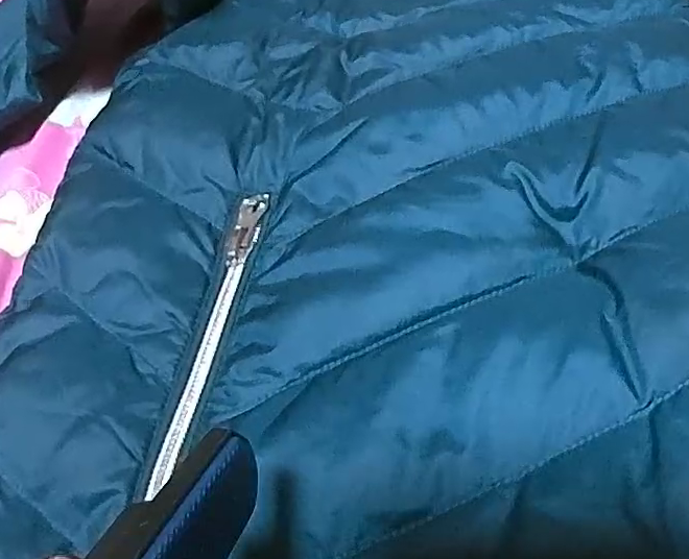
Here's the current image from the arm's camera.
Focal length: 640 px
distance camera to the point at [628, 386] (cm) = 13
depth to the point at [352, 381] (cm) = 16
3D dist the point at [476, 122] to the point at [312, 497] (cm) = 13
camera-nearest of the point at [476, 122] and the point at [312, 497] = point at [312, 497]
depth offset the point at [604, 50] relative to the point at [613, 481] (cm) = 9
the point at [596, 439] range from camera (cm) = 13
